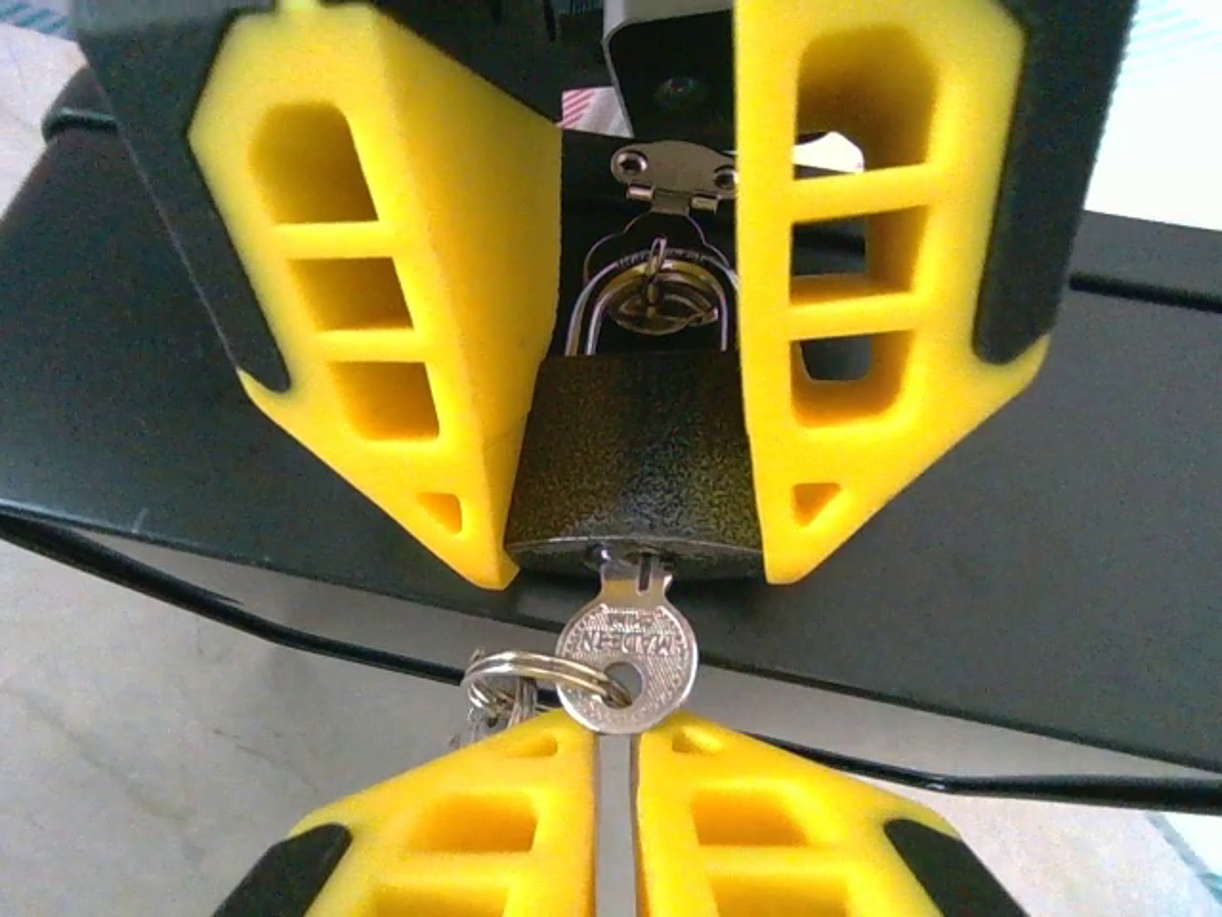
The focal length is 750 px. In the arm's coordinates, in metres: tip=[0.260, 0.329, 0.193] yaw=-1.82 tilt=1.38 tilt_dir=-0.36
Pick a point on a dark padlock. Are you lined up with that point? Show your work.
Dark padlock: pixel (631, 469)
Going straight down, the gripper lands at: (614, 744)
Error right in the picture: about -0.013 m (measured parallel to the ground, though from here the point appears right of the landing spot)
Error up in the picture: about 0.017 m
Picture right, in the arm's axes = (cos(yaw), sin(yaw)) = (cos(-1.82), sin(-1.82)) = (-0.247, -0.969)
Picture up, in the arm's axes = (-sin(yaw), cos(yaw)) = (0.969, -0.247)
Move = error right * picture right + error up * picture up = -0.013 * (-0.247, -0.969) + 0.017 * (0.969, -0.247) = (0.020, 0.008) m
Target = tip + move = (0.260, 0.329) + (0.020, 0.008) = (0.280, 0.337) m
Length of the move = sqrt(0.020^2 + 0.008^2) = 0.022 m
Lined up (within 0.02 m)? 0.022 >= 0.02, so no
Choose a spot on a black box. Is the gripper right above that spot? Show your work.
Black box: pixel (1070, 537)
Going straight down, the gripper lands at: (614, 744)
Error right in the picture: about 0.051 m
Error up in the picture: about 0.025 m
Picture right, in the arm's axes = (cos(yaw), sin(yaw)) = (cos(-1.82), sin(-1.82)) = (-0.247, -0.969)
Picture up, in the arm's axes = (-sin(yaw), cos(yaw)) = (0.969, -0.247)
Move = error right * picture right + error up * picture up = 0.051 * (-0.247, -0.969) + 0.025 * (0.969, -0.247) = (0.012, -0.056) m
Target = tip + move = (0.260, 0.329) + (0.012, -0.056) = (0.272, 0.273) m
Length of the move = sqrt(0.012^2 + (-0.056)^2) = 0.057 m
Lined up (within 0.02 m)? 0.057 >= 0.02, so no
